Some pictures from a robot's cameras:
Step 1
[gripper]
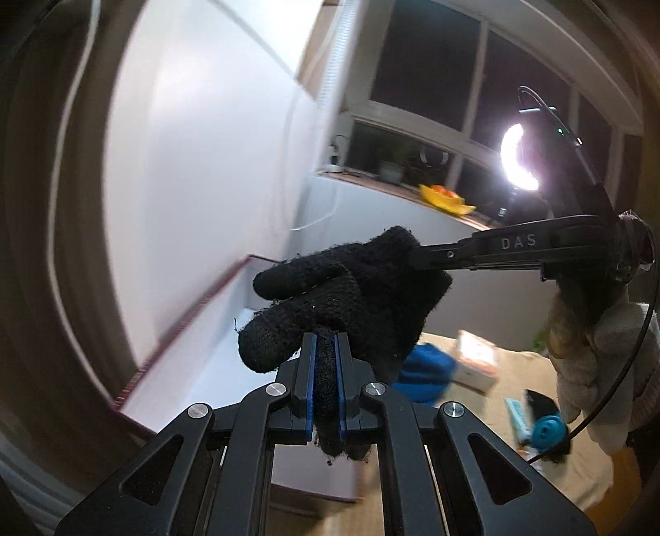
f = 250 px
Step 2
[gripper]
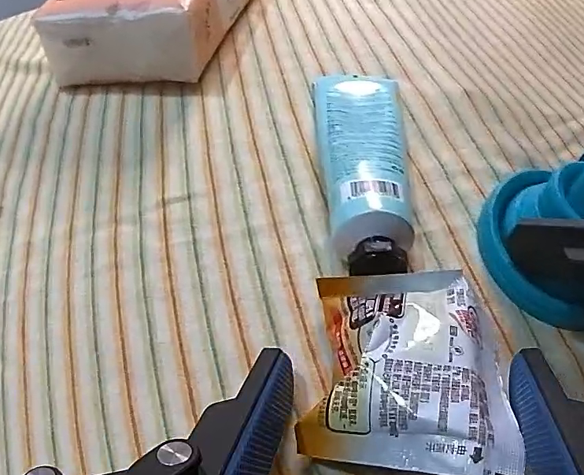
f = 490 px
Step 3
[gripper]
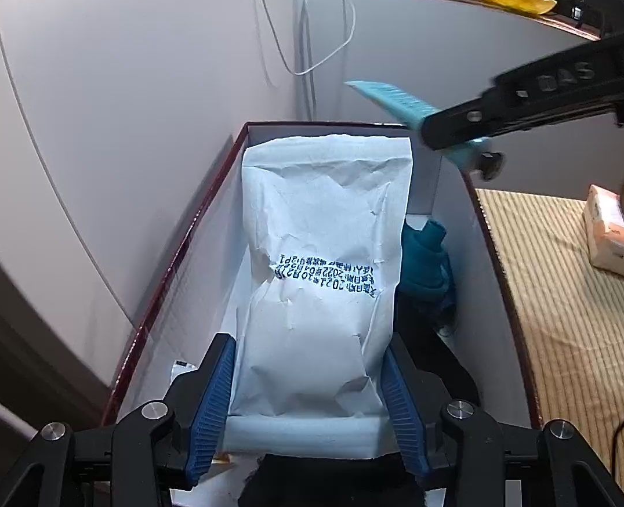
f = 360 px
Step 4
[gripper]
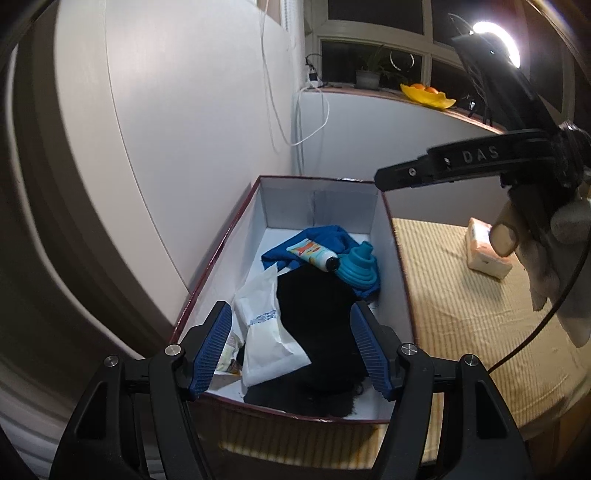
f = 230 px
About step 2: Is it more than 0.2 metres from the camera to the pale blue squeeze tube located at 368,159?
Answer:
No.
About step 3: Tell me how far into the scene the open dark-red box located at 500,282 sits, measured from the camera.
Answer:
Approximately 0.174 metres.
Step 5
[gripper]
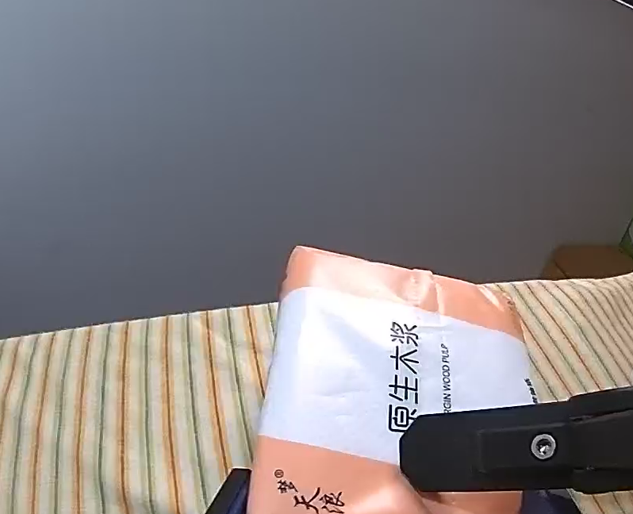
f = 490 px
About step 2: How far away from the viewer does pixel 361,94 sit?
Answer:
Approximately 0.198 metres.
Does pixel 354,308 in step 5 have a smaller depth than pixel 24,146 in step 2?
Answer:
Yes.
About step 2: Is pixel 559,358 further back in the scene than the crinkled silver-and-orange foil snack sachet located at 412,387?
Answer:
Yes.
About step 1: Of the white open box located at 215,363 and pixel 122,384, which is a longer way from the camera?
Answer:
The white open box located at 215,363.
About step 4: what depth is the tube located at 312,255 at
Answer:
Approximately 0.276 metres.
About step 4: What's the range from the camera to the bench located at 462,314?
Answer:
Approximately 0.247 metres.
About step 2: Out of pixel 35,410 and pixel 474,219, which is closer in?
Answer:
Pixel 35,410.
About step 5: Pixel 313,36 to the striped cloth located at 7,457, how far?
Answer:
Approximately 0.476 metres.
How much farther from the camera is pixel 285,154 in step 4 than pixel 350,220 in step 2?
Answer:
0.425 metres.
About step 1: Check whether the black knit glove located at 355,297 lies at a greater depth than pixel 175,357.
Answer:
No.
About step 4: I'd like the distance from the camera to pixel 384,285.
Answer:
Approximately 0.246 metres.
